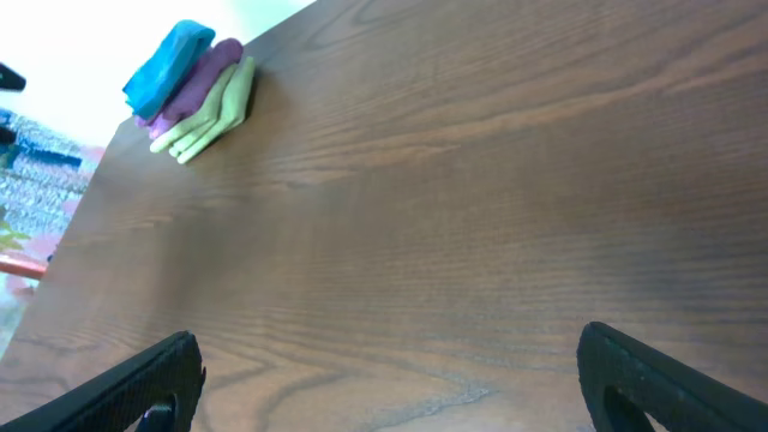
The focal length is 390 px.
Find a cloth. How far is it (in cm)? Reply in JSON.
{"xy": [153, 83], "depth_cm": 53.3}
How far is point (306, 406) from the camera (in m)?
0.294
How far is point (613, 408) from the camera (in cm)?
8.2
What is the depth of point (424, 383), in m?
0.250
